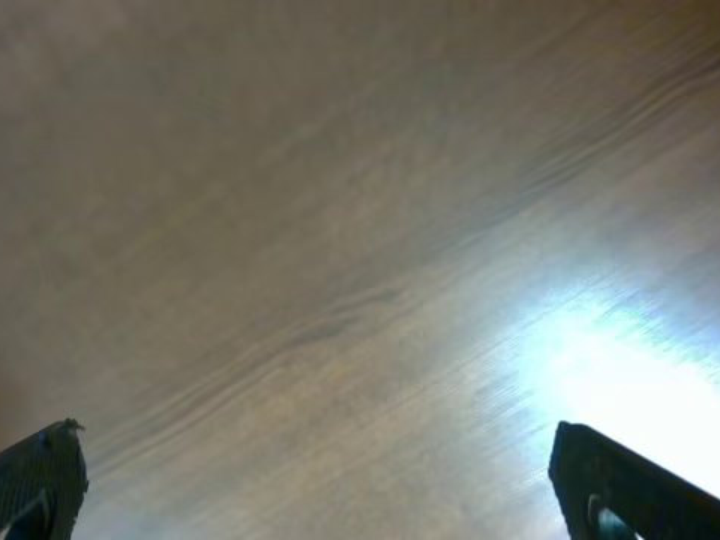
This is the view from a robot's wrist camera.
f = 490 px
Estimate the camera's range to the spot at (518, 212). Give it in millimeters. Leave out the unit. 373
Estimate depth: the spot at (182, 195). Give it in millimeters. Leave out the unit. 352
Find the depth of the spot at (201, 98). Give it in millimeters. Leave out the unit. 346
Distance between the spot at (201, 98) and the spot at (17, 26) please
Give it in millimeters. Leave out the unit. 143
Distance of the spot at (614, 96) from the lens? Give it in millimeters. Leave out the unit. 370
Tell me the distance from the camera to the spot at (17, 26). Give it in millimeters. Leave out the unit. 331
